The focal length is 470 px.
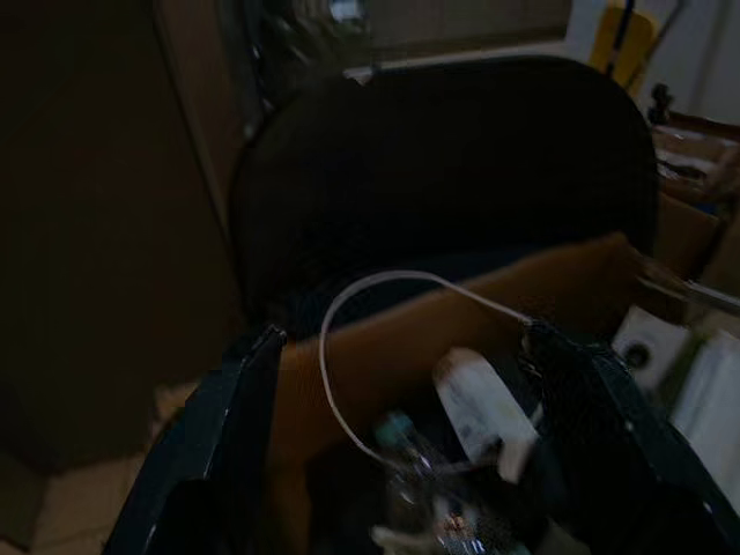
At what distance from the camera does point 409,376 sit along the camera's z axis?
0.415 meters

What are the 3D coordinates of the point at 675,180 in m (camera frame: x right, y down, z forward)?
(0.619, -0.197, 0.970)

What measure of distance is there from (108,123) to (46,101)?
5.6cm

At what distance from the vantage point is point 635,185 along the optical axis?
448 mm

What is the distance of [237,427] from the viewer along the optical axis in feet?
0.255

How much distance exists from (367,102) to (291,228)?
0.123 metres

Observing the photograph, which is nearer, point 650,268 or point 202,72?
point 650,268

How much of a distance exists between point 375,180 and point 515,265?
0.153 meters

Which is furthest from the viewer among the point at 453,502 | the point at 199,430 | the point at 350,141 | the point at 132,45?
the point at 132,45

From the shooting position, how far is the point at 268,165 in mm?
392

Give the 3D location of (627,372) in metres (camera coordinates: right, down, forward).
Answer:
(0.044, 0.017, 0.083)

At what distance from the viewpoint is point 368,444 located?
0.418m

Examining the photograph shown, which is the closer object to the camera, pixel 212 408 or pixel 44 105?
pixel 212 408

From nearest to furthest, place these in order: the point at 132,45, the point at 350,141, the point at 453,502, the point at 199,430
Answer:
1. the point at 199,430
2. the point at 453,502
3. the point at 350,141
4. the point at 132,45

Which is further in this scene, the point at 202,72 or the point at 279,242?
the point at 202,72

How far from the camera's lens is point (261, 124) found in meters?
0.394

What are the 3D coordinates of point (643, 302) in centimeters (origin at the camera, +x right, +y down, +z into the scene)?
(25.3, 2.4, 44.5)

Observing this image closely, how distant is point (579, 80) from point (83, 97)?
19.28 inches

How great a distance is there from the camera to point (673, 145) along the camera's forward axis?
0.978 meters

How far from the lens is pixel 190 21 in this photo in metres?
0.471

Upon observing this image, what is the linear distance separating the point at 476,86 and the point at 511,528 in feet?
1.107

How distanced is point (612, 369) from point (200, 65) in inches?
21.01

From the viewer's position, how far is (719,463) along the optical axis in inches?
11.43
